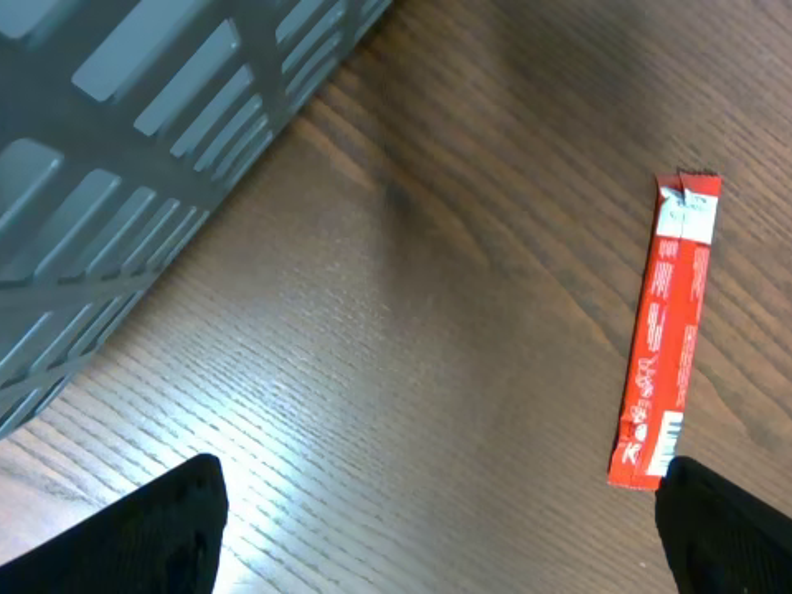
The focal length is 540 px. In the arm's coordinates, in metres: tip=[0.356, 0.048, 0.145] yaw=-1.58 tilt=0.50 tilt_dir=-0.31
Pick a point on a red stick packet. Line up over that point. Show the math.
Red stick packet: at (688, 190)
Spot straight below the gripper: (380, 375)
Offset right in the image ~ 0.148 m
Offset up in the image ~ 0.091 m
Image right, in the arm's axes = (cos(yaw), sin(yaw)) = (cos(-1.58), sin(-1.58)) = (-0.009, -1.000)
Image up, in the arm's axes = (-sin(yaw), cos(yaw)) = (1.000, -0.009)
Move = offset right * image right + offset up * image up = 0.148 * (-0.009, -1.000) + 0.091 * (1.000, -0.009) = (0.090, -0.149) m
Goal = tip + move = (0.356, 0.048) + (0.090, -0.149) = (0.446, -0.101) m
Distance to move = sqrt(0.090**2 + (-0.149)**2) = 0.174 m
Lined up to begin with (within 0.02 m)? 0.174 >= 0.02, so no
